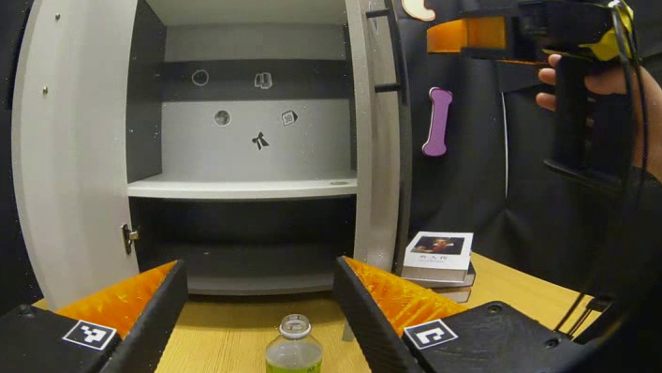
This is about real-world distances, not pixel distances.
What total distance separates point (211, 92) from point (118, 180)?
15.59 inches

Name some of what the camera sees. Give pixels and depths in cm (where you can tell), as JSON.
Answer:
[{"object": "small clear bottle", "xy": [293, 362]}, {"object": "grey cabinet", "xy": [244, 71], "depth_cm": 68.7}, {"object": "table", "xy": [216, 371]}]

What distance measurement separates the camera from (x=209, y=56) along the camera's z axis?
2.135 feet

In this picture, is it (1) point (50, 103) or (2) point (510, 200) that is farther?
(2) point (510, 200)

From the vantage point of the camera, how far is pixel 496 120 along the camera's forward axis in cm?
109.2

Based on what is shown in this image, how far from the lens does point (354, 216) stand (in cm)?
82.8

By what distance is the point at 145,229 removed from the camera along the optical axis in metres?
0.525

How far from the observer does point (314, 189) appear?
50.9 centimetres

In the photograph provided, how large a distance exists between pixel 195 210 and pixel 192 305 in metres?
0.279

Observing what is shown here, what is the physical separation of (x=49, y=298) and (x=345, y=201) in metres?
0.711

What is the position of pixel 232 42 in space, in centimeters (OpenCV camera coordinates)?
(-24.1, -41.0, 65.8)

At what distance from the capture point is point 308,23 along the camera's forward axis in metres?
0.700

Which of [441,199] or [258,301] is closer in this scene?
[258,301]

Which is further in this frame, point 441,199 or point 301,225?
point 441,199

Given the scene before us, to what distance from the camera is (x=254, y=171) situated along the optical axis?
759mm

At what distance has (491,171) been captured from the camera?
45.07 inches

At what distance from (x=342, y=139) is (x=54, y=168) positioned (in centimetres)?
68.1

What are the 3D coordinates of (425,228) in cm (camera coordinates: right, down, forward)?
(37.8, 19.7, 116.0)
